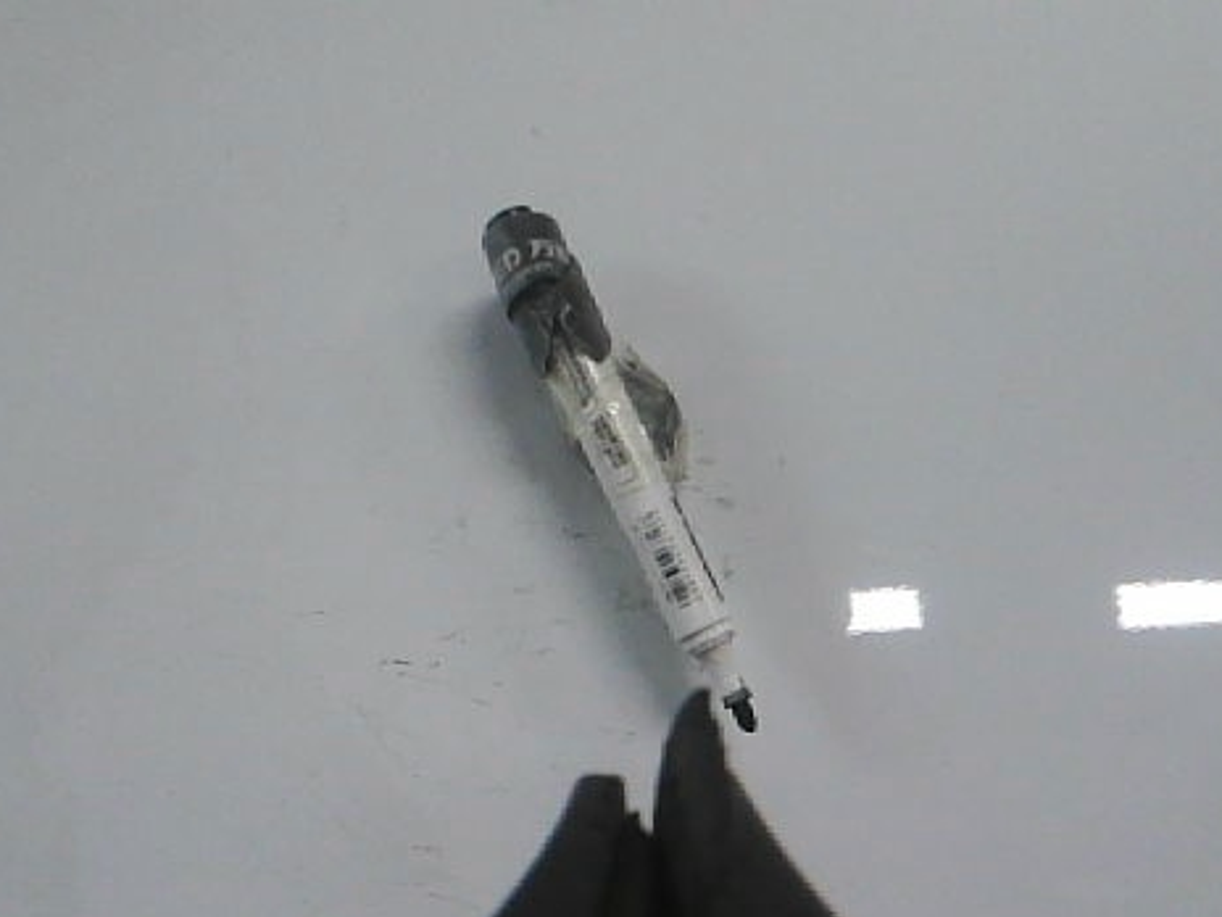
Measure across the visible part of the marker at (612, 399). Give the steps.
Actual size: about 11.5 cm
Edges: (513, 209), (734, 634)
Size in pixels = sqrt((734 - 513)^2 + (634 - 209)^2) = 479 px
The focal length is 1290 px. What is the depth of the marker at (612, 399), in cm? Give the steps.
Depth = focal length * actual size / size in pixels = 1290 * 11.5 / 479 = 31.0 cm
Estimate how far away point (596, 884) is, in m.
0.100
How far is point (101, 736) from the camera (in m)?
0.332
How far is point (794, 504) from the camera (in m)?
0.328
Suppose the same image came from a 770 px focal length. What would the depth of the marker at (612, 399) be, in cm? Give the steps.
Depth = focal length * actual size / size in pixels = 770 * 11.5 / 479 = 18.5 cm
